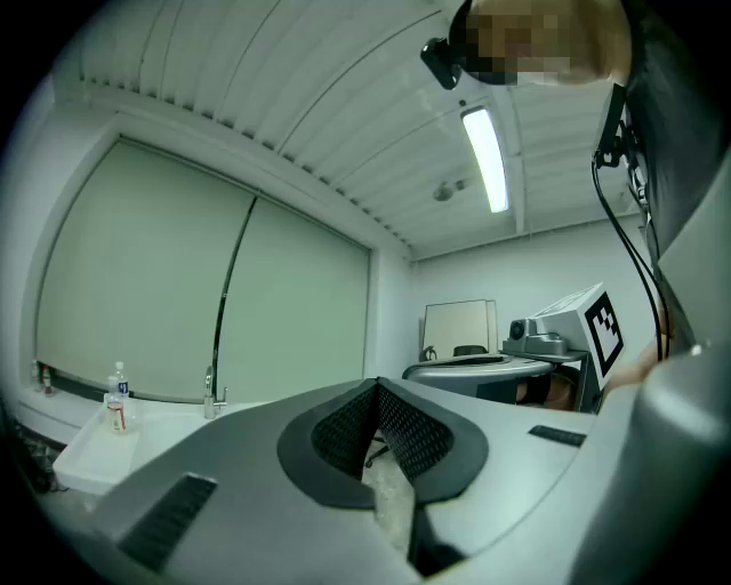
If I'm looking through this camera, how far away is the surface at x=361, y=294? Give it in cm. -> It's 258.5 centimeters away.
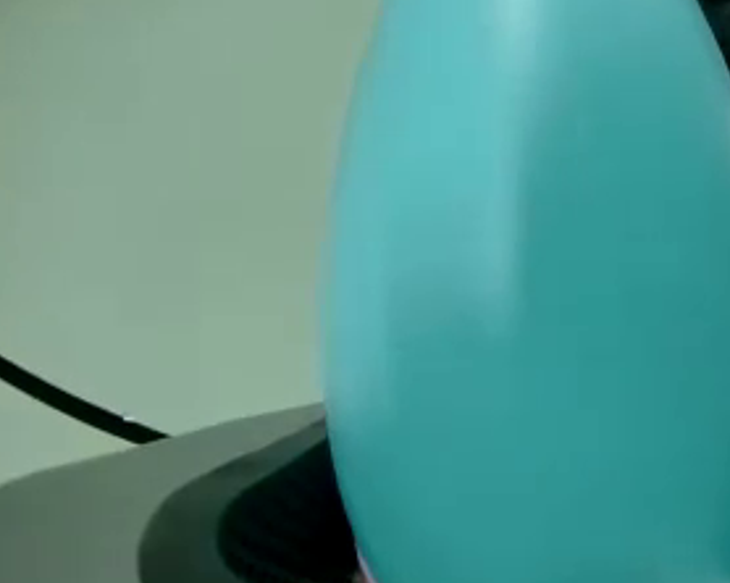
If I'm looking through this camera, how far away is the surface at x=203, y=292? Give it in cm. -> It's 97.7 centimeters away.
